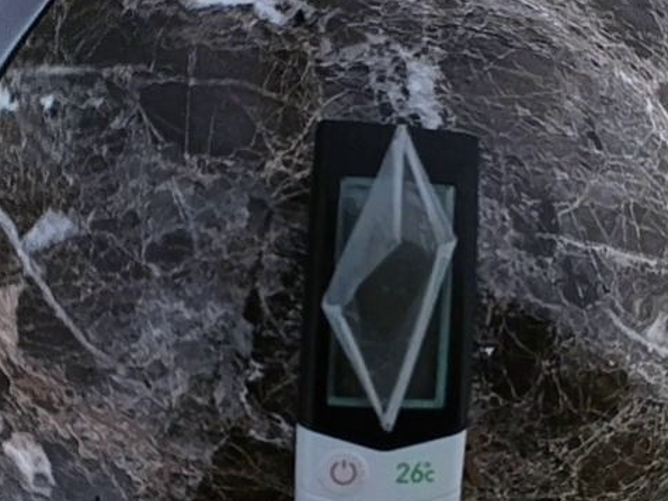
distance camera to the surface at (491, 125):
10.6 cm
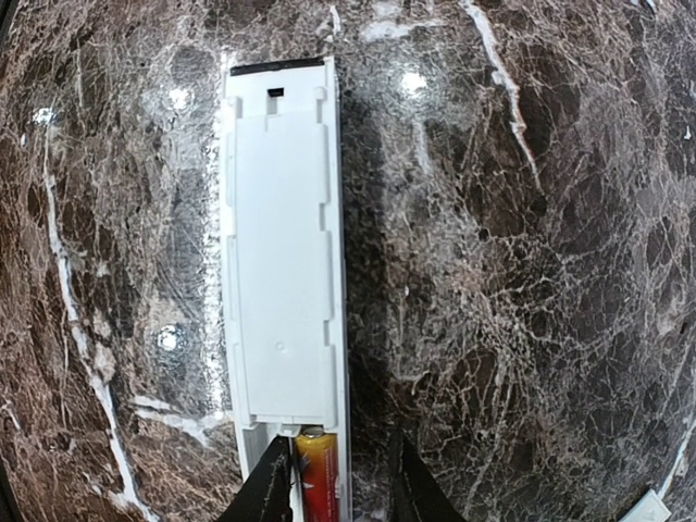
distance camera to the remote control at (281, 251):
8.4 cm
